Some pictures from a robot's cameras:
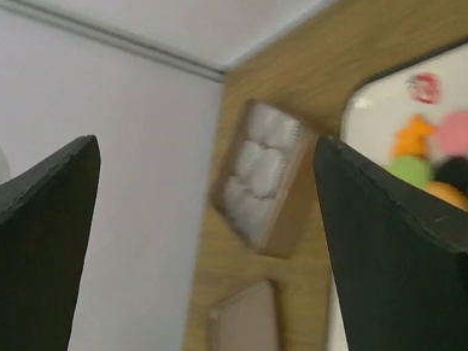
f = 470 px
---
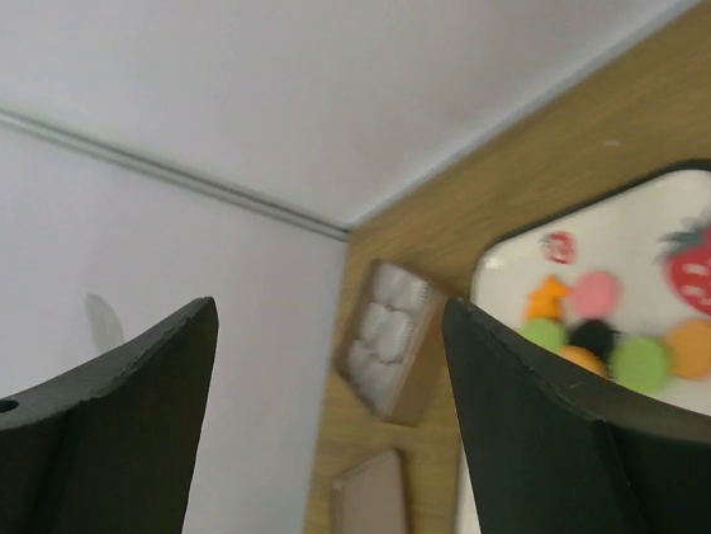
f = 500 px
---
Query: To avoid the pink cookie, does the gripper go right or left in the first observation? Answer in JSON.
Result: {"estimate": "left"}
